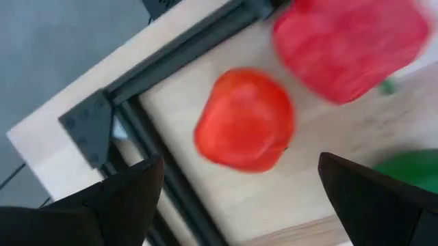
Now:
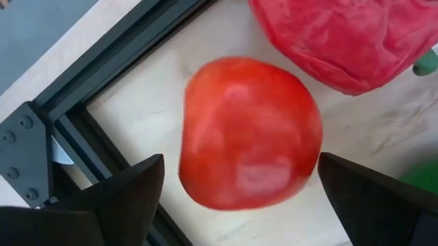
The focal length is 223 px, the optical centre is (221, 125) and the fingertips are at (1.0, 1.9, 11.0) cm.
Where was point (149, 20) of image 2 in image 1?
[196, 40]
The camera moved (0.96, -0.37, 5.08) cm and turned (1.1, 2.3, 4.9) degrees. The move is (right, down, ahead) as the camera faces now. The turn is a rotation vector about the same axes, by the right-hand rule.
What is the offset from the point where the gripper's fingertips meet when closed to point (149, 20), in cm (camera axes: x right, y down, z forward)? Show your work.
Same point in image 1: (196, 40)
Lens distortion: small
With the camera's turn undone = (196, 40) rotated by (-1.1, -2.3, -4.9) degrees = (180, 47)
Shift in x = 180 − 149 = 31 px
Pixels from centre = 180 − 221 = -41 px
Depth = (focal length × move right − pixels from centre × move ahead) / shift = (223 × 0.96 − (-41) × 5.08) / 31 = (214.08 − (-208.28)) / 31 = 422.36 / 31 = 13.6 cm
Right of the camera = (x − centre x) × depth / focal length = (149 − 221) × 13.6 / 223 = -4.4 cm
Down from the camera = (y − centre y) × depth / focal length = (20 − 125) × 13.6 / 223 = -6.4 cm
From the fingertips = (right, down, depth) − fingertips = (-4.4, -6.4, 13.6) − (1.0, 1.9, 11.0) = (-5.4, -8.3, 2.6) cm
Would the fingertips close on that exact spot? no
